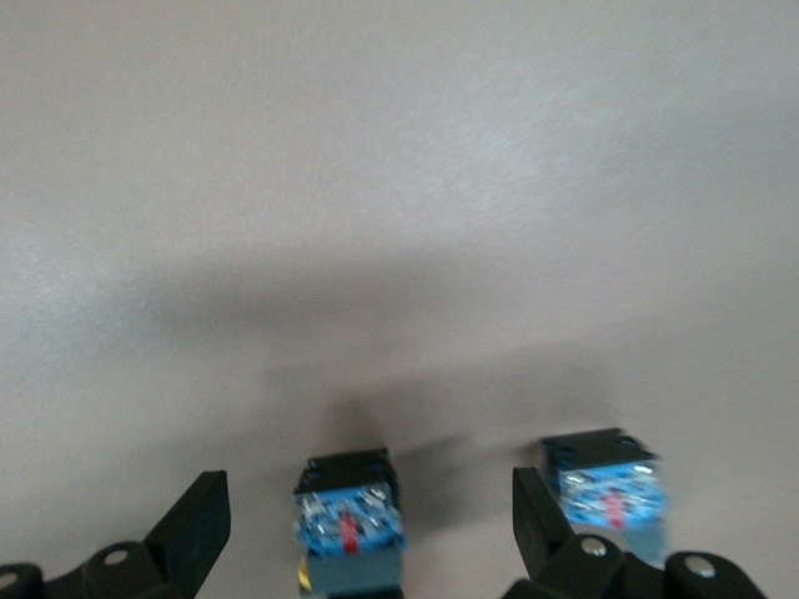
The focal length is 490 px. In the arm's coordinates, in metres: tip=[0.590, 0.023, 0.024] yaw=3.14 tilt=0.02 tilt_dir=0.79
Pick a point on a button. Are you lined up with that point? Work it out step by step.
Button: pixel (352, 524)
Spot straight below the gripper: (370, 477)
Error right in the picture: about -0.005 m
Error up in the picture: about -0.011 m
Picture right, in the arm's axes = (cos(yaw), sin(yaw)) = (cos(3.14), sin(3.14)) = (-1.000, 0.002)
Picture up, in the arm's axes = (-sin(yaw), cos(yaw)) = (-0.002, -1.000)
Move = error right * picture right + error up * picture up = -0.005 * (-1.000, 0.002) + (-0.011) * (-0.002, -1.000) = (0.005, 0.011) m
New position = tip + move = (0.590, 0.023) + (0.005, 0.011) = (0.595, 0.034) m
Distance to move = sqrt(0.005^2 + 0.011^2) = 0.012 m
Lined up (within 0.02 m)? 0.012 < 0.02, so yes
